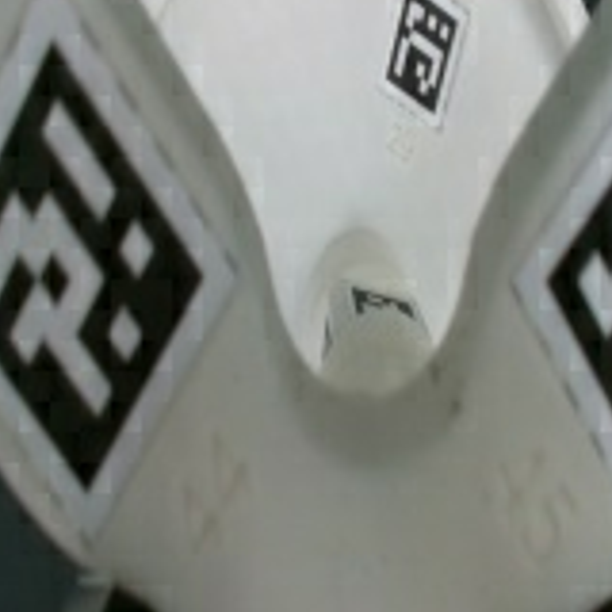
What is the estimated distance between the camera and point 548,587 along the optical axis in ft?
0.23

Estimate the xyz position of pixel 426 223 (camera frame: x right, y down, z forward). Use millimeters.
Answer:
(46, -18, 229)

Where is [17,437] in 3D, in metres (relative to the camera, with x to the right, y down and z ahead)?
(-0.031, 0.008, 0.067)

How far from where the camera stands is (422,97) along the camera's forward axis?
0.22 meters

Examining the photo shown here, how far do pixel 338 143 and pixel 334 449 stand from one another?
0.522 feet

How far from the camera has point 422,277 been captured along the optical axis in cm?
23.2

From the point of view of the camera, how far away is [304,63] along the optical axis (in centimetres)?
21.7

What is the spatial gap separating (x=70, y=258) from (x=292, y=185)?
0.17 meters

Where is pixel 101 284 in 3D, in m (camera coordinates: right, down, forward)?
(-0.021, -0.001, 0.064)

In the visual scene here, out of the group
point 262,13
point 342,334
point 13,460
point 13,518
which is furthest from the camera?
point 13,518

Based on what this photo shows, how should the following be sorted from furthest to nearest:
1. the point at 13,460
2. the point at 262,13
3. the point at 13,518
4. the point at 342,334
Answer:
the point at 13,518 > the point at 262,13 > the point at 342,334 > the point at 13,460

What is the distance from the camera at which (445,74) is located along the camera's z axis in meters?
0.22

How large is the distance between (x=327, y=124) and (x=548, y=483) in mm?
163

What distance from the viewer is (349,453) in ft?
0.23

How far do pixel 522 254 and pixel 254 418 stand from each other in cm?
3.0

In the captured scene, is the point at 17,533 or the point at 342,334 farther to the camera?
the point at 17,533

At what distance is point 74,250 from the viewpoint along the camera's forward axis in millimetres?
63

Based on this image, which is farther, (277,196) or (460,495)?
(277,196)

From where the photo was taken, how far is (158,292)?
6.4cm

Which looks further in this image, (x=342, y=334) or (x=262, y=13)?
(x=262, y=13)

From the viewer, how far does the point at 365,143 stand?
0.22 metres

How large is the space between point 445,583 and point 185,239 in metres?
0.04
